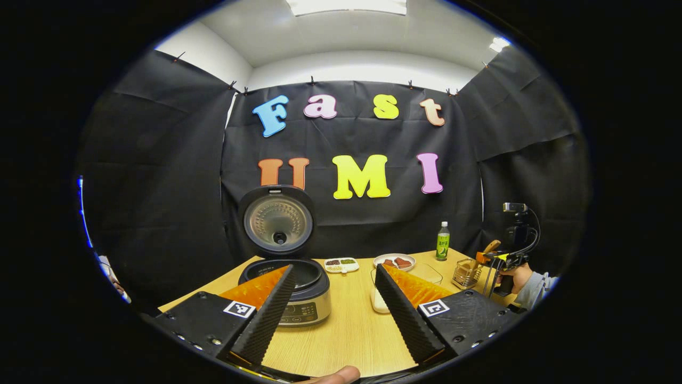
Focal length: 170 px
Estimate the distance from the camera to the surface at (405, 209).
38.7 in
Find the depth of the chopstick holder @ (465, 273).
14.4 in
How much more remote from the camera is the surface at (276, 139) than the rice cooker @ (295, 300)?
28.5 in
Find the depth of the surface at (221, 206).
35.2 in
